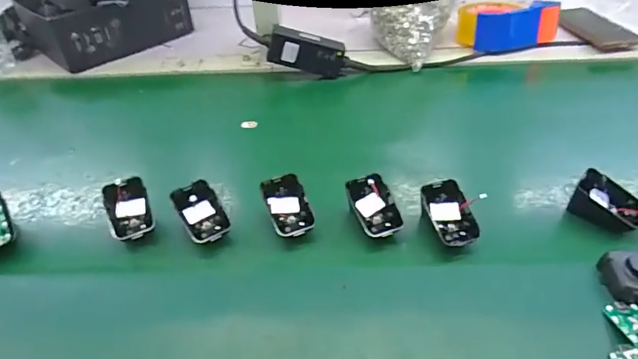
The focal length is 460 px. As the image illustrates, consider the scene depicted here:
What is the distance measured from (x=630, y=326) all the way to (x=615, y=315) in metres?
0.014

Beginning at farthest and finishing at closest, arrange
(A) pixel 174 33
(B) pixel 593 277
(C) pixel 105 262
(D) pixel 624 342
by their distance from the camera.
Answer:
(A) pixel 174 33
(C) pixel 105 262
(B) pixel 593 277
(D) pixel 624 342

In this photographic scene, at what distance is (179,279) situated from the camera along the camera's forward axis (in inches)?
18.24

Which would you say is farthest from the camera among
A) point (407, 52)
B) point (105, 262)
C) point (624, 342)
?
point (407, 52)

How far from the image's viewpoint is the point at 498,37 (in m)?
0.762

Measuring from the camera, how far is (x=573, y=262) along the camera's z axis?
0.451 meters

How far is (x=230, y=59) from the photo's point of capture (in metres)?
0.775

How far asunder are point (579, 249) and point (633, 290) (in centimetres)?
7.0

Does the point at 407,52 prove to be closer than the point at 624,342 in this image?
No

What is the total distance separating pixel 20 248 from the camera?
49.6 cm

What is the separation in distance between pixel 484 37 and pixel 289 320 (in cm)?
58.5

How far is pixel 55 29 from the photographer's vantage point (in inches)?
28.75

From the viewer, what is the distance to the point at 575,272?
17.35 inches

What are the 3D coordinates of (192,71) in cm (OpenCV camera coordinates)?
(-21.1, -18.0, 77.3)

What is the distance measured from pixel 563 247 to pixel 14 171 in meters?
0.659

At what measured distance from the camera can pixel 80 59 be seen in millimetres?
761

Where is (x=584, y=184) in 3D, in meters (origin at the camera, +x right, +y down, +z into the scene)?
(0.276, 0.005, 0.483)

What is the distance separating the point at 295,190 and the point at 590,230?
0.312 metres

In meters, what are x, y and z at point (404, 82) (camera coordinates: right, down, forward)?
(0.142, -0.159, 0.767)

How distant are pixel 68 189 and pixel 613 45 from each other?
0.835m

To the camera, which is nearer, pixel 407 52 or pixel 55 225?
pixel 55 225

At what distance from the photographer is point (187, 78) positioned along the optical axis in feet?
2.526

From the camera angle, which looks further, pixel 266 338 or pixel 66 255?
pixel 66 255
